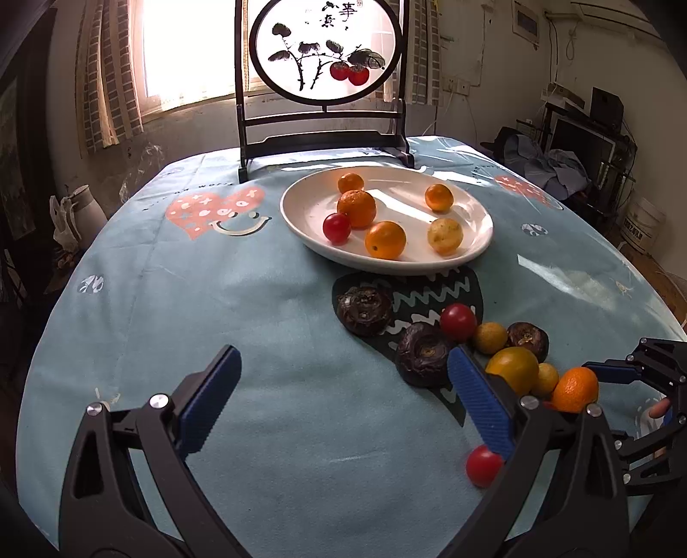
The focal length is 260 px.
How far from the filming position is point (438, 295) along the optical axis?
0.23m

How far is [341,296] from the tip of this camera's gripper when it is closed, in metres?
0.08

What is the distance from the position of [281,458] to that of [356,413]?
5.6 centimetres

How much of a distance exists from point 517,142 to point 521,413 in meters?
1.36

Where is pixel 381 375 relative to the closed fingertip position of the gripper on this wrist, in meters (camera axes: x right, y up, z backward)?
(0.027, -0.037, -0.042)

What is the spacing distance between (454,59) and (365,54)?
96.3 cm

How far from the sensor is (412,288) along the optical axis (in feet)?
0.78

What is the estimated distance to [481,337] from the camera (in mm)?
177

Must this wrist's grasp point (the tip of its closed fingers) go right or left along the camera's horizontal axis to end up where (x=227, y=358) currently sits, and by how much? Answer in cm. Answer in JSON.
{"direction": "left", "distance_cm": 4.7}

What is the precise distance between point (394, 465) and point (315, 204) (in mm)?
308

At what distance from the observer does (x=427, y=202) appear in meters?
0.34

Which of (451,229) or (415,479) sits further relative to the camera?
(451,229)

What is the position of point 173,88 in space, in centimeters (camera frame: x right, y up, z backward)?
(-71.0, 76.8, -72.4)

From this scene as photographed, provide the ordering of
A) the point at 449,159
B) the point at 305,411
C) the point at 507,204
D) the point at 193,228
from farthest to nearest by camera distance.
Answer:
the point at 449,159 > the point at 507,204 > the point at 193,228 > the point at 305,411

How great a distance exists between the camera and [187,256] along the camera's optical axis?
0.26m

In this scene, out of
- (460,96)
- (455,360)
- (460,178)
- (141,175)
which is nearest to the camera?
(455,360)

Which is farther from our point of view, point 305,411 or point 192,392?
point 305,411

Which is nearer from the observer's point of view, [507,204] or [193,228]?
[193,228]

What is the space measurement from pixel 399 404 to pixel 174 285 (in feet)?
0.75

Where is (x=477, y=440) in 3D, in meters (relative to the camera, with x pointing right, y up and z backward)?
(0.087, -0.110, -0.130)

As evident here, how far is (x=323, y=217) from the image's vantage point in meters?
0.32

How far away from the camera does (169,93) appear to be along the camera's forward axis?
0.73m

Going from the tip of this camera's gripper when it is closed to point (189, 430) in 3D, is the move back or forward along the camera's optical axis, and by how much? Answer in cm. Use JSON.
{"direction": "back", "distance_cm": 7.1}

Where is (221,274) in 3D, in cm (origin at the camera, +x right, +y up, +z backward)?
(-12.1, -0.3, -24.2)

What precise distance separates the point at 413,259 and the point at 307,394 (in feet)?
0.55

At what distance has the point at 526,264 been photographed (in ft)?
0.86

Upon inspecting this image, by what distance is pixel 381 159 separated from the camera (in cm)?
52.7
